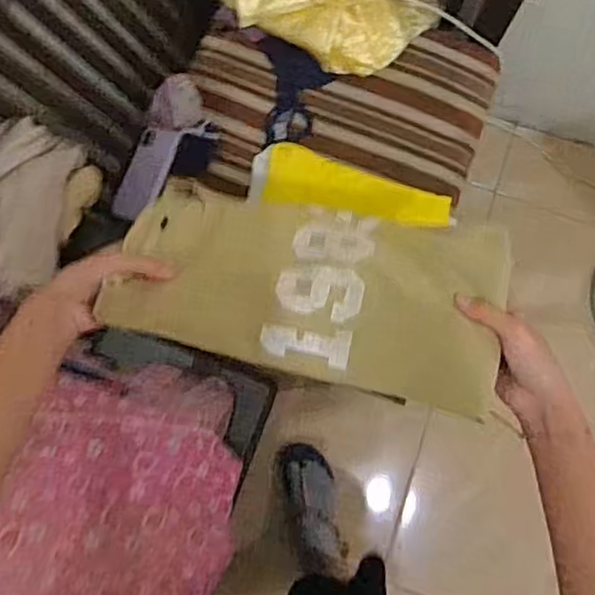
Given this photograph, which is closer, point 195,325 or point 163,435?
point 195,325

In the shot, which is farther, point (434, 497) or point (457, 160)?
point (434, 497)

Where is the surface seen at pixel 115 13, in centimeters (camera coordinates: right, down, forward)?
(-27.6, -43.1, 89.9)

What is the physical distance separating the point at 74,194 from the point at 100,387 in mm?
248

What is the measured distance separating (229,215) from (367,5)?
0.529 meters

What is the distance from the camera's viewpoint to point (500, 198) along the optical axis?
54.12 inches

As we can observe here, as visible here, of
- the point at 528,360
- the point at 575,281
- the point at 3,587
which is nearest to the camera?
the point at 528,360

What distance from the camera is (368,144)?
101.3cm

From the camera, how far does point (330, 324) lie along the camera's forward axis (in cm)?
55.7

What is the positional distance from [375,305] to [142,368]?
0.438m

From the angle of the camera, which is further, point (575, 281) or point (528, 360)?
point (575, 281)

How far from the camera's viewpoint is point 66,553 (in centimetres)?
73.2

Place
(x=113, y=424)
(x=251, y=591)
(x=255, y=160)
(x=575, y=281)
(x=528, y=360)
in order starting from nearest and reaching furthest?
(x=528, y=360) → (x=113, y=424) → (x=255, y=160) → (x=251, y=591) → (x=575, y=281)

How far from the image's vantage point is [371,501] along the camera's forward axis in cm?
133.5

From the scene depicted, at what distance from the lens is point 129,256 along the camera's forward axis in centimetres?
54.4

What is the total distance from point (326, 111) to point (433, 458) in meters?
0.711

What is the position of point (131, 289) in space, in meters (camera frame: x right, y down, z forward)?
(-0.137, -0.011, 0.536)

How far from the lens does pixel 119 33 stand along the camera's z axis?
3.029 ft

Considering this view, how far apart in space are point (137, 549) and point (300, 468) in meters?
0.579

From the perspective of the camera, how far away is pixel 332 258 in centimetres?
57.3

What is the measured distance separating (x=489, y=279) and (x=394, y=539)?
880 millimetres

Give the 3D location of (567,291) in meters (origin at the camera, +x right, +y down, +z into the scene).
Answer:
(0.593, -0.024, 1.402)

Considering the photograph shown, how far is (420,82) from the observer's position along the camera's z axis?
1.021 meters
